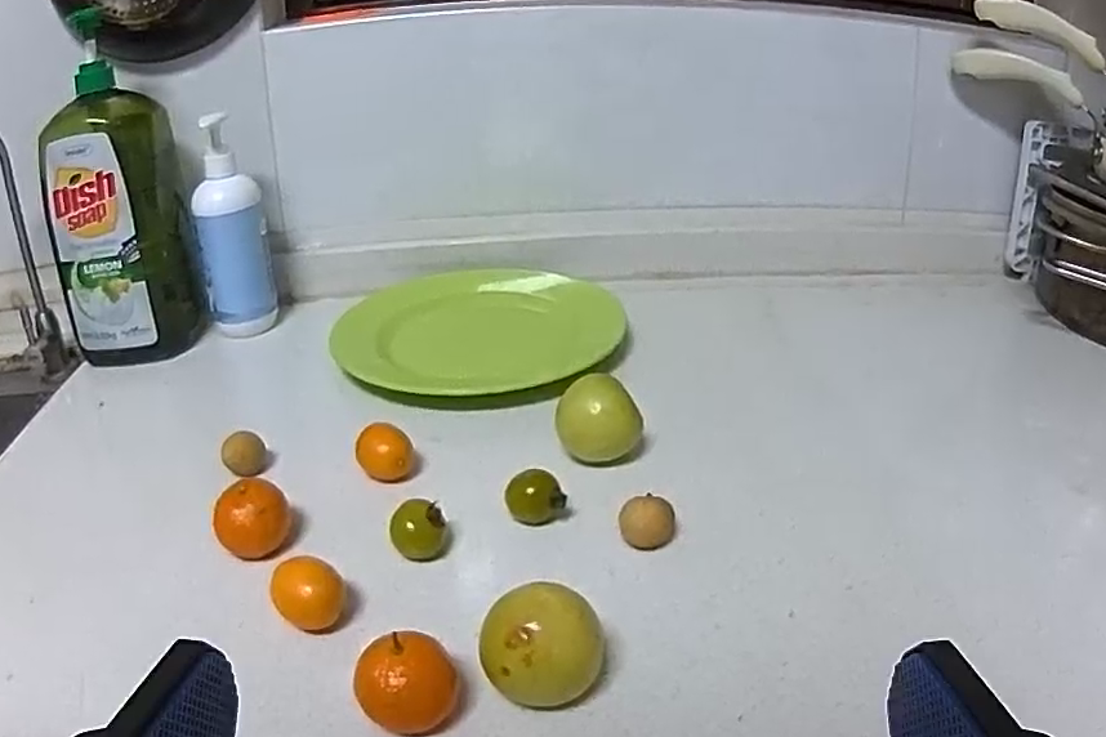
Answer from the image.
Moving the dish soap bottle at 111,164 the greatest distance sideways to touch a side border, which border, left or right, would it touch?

Right

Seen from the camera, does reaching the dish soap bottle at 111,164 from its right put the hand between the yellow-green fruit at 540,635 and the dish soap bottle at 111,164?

Yes

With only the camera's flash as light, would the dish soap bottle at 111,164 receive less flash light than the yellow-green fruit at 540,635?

Yes

